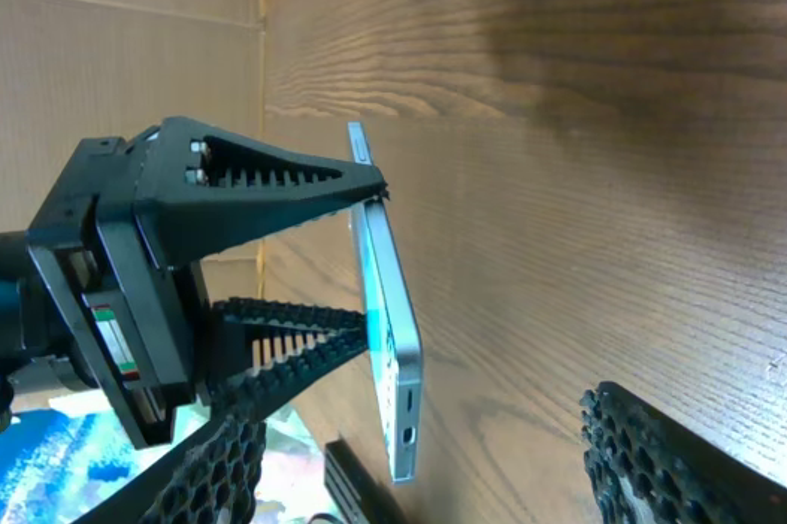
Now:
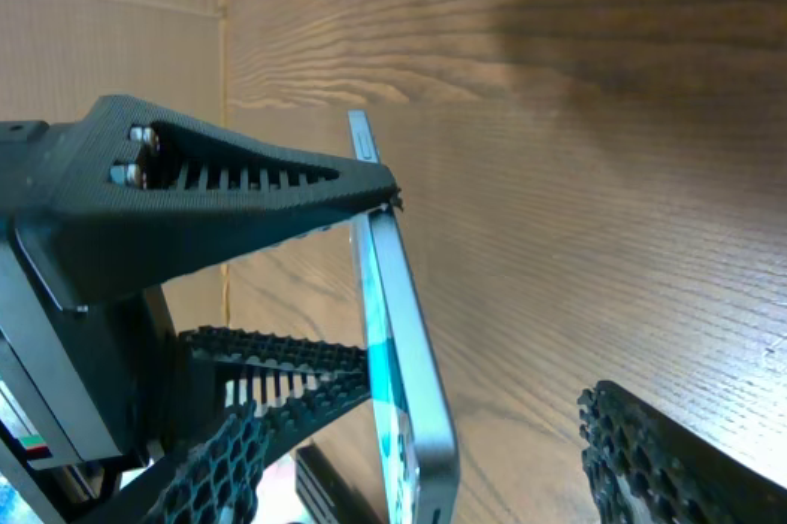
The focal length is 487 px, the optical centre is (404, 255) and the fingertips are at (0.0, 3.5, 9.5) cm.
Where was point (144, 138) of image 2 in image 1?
[201, 149]
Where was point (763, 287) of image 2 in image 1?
[768, 304]
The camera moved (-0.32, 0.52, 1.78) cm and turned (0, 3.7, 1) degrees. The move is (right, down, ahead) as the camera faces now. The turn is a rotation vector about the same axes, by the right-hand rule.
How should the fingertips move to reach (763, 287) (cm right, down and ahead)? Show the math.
Match in image 1: (768, 304)
Lens distortion: small
With the camera's turn undone = (768, 304) rotated by (0, -3.7, -1) degrees = (722, 296)
Parallax in x = 722 - 763 = -41 px
Pixels from centre = 722 - 404 = 318 px
Depth = (focal length * move right - pixels from centre * move ahead) / parallax = (487 * (-0.32) - 318 * 1.78) / (-41) = (-155.84 - 566.04) / (-41) = -721.88 / (-41) = 17.6 cm
Right of the camera ~ 13.2 cm
Down from the camera ~ 1.2 cm
Offset = (right, down, depth) - fingertips = (13.2, 1.2, 17.6) - (0.0, 3.5, 9.5) = (13.2, -2.3, 8.1) cm
Between the fingers? no
